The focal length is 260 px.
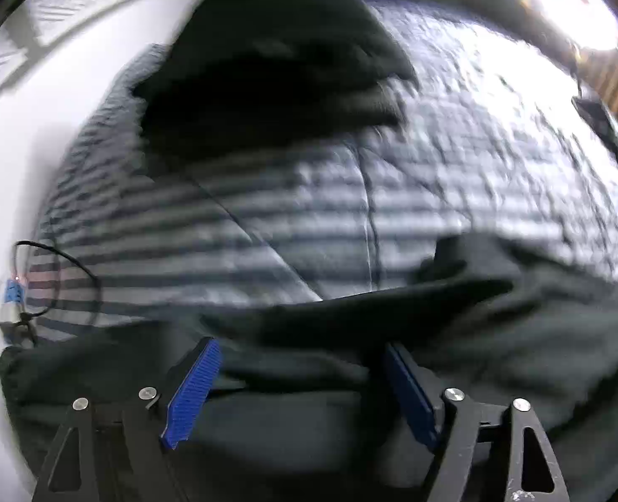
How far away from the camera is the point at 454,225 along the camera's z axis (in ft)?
0.52

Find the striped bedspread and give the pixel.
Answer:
(258,215)

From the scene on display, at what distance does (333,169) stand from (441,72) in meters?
0.20

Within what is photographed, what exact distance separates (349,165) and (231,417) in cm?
17.7

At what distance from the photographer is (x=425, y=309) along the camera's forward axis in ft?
0.37

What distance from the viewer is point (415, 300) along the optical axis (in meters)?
0.11

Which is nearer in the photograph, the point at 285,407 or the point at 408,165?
the point at 285,407

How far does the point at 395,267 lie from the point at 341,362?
0.07 metres

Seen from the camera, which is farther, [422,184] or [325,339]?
[422,184]

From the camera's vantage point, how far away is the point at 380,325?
0.387ft

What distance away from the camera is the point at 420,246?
0.15 metres

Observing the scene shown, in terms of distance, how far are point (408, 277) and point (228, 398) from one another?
123 mm

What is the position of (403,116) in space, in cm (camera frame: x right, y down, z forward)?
(7.9, -11.3, 18.4)

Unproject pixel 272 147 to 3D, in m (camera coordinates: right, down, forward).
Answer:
(-0.027, -0.081, 0.189)

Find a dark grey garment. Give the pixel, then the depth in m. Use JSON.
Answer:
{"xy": [342, 404], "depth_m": 0.108}

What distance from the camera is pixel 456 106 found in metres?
0.19

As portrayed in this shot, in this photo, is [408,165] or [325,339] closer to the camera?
[325,339]

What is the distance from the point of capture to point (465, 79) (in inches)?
8.25

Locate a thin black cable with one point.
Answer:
[78, 264]

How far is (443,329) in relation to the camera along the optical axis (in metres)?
0.11
